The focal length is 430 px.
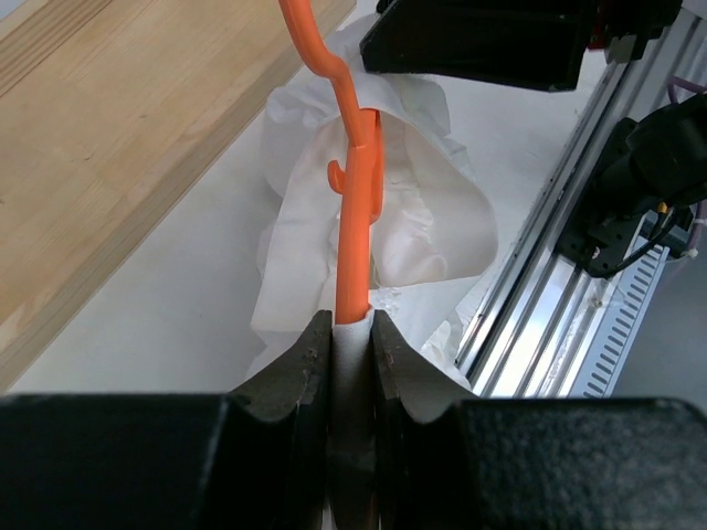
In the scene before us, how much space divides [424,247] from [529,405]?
0.596 feet

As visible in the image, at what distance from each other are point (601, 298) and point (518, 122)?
0.23 meters

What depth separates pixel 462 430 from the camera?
36mm

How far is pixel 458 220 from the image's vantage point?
0.22 meters

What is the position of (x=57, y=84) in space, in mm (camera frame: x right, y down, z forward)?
(-328, -202, 469)

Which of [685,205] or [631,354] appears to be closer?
[685,205]

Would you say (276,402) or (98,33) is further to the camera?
(98,33)

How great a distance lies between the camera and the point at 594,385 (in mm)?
444

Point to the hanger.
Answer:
(356, 221)

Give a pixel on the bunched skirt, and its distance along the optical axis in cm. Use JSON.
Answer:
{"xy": [425, 215], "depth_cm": 21.9}

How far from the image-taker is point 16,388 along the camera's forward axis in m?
0.40

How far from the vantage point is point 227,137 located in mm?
456

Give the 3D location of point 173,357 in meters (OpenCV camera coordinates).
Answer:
(-0.176, 0.085, 0.413)

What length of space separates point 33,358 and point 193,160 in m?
0.24

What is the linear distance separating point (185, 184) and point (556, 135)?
1.411ft

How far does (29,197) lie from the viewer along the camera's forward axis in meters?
0.43

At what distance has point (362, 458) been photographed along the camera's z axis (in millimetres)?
110

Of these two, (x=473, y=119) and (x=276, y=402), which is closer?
(x=276, y=402)

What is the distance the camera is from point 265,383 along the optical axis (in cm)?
8.4
